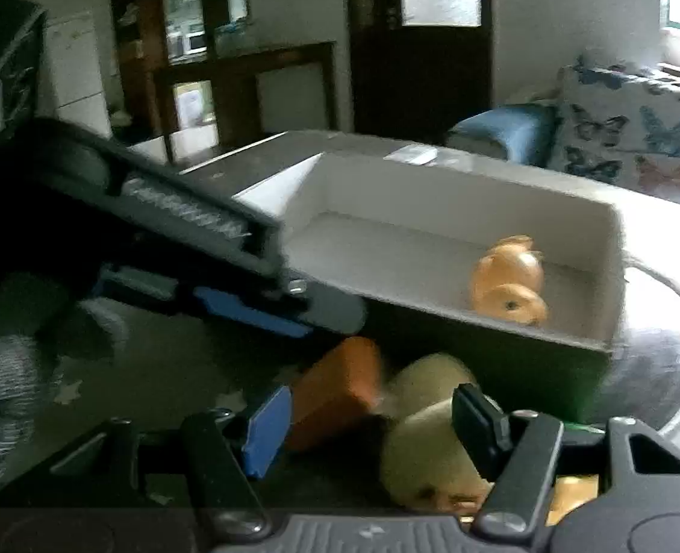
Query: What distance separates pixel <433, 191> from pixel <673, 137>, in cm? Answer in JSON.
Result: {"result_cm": 136.4}
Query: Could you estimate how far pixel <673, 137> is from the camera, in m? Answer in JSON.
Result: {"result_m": 1.163}
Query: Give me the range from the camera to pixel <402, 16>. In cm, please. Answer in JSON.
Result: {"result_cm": 228.0}
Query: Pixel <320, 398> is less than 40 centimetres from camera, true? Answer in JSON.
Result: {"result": true}
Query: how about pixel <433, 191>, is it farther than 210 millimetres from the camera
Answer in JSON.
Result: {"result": true}
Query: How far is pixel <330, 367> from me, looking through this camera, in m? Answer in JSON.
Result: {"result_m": 0.221}
